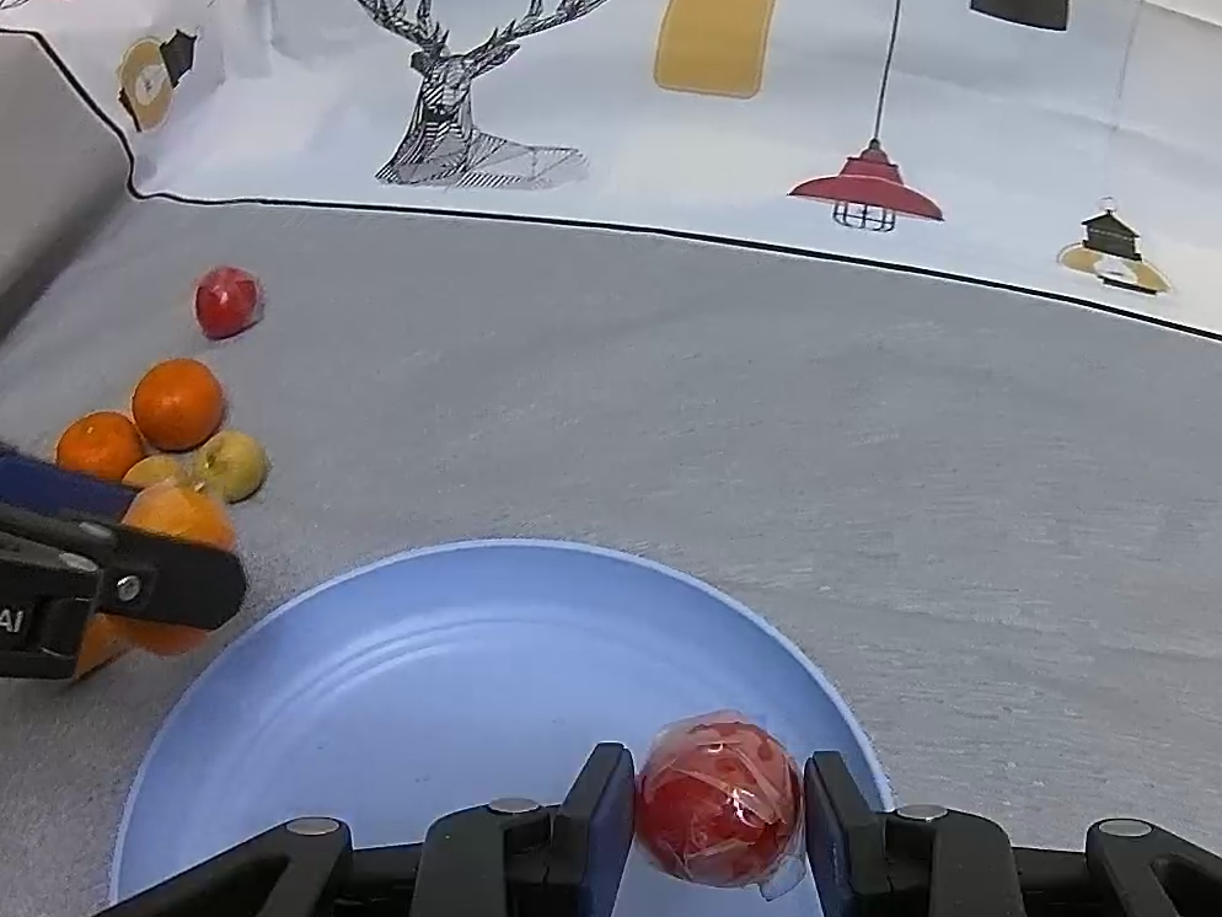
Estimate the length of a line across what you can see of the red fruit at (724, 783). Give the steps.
Physical size ≈ 2.7 cm
Opposite edges: (694, 881), (745, 720)
Apparent size = sqrt((745 - 694)^2 + (881 - 720)^2) = 169 px
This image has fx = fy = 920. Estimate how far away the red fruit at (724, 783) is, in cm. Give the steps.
Depth = focal length * physical size / apparent size = 920 * 2.7 / 169 = 14.7 cm
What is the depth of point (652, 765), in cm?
14.4
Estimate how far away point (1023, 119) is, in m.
0.47
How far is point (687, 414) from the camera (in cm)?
35.3
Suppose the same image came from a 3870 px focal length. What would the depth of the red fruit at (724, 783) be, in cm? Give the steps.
Depth = focal length * physical size / apparent size = 3870 * 2.7 / 169 = 61.8 cm
